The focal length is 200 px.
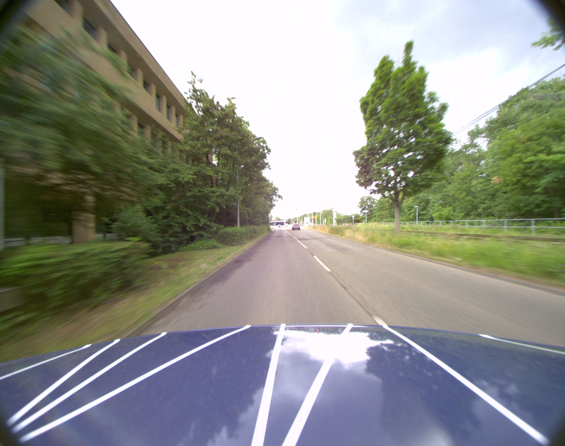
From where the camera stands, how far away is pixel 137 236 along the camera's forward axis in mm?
10790

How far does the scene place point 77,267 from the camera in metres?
3.20

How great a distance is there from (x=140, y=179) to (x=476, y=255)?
10364 mm

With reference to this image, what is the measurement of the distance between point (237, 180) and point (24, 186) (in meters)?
11.5

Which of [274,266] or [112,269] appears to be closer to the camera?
[112,269]

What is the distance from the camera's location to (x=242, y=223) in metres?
23.2

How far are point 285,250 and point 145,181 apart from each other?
817 centimetres

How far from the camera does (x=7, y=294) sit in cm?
298

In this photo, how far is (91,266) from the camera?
11.0ft

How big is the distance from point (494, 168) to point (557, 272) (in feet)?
89.9

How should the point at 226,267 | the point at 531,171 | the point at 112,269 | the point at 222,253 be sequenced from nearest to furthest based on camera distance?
the point at 112,269 → the point at 226,267 → the point at 222,253 → the point at 531,171

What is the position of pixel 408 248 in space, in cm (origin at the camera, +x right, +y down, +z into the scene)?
(589, 111, 933)

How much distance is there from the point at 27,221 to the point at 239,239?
10212 mm

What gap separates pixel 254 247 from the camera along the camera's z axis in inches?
567

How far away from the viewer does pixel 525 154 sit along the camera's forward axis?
658 inches

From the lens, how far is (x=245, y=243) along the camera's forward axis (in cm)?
1629

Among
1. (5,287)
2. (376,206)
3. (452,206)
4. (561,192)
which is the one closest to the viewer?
(5,287)

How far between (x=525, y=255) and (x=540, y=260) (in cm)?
78

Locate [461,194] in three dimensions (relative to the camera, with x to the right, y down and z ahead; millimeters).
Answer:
(25619, -4458, 28580)

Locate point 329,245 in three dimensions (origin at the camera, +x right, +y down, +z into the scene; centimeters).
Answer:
(327, 144, 1406)

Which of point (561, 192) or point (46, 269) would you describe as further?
point (561, 192)

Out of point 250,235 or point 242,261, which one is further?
point 250,235

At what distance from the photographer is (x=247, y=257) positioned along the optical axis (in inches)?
405
